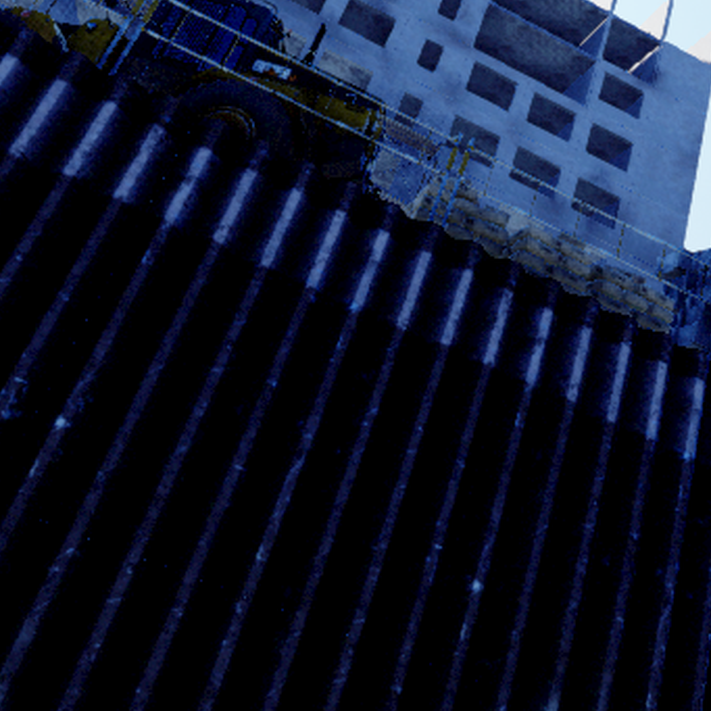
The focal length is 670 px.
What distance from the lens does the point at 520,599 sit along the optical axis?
665 centimetres

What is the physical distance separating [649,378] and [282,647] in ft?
15.5

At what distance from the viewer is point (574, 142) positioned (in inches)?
1479

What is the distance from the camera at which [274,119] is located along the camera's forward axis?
8.89 m

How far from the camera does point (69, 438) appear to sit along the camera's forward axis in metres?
5.80

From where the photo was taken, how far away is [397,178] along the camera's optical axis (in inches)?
1336

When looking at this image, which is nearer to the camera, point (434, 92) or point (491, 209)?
point (491, 209)

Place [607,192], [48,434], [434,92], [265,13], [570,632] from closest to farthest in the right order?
1. [48,434]
2. [570,632]
3. [265,13]
4. [434,92]
5. [607,192]

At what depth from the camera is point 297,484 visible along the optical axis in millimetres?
6237

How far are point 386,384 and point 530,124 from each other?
114 ft

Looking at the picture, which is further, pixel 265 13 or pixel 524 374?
pixel 265 13

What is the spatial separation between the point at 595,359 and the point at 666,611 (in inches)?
101

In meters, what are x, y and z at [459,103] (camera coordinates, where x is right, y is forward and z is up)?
(5.86, 35.83, 14.30)

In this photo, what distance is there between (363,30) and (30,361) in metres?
37.9

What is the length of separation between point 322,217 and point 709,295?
22.9 feet

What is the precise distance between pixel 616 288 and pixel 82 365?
6690 mm

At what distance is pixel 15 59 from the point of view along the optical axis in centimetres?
607

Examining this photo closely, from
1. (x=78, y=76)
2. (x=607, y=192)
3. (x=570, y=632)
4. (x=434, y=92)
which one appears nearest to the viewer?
(x=78, y=76)

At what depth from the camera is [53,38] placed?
9477 mm

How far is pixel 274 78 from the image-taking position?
10403mm

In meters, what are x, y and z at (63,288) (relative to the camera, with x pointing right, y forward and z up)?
(-2.59, 5.90, 0.63)

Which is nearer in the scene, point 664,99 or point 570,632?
point 570,632

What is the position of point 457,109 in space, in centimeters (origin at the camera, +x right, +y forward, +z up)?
(571, 3570, 1389)
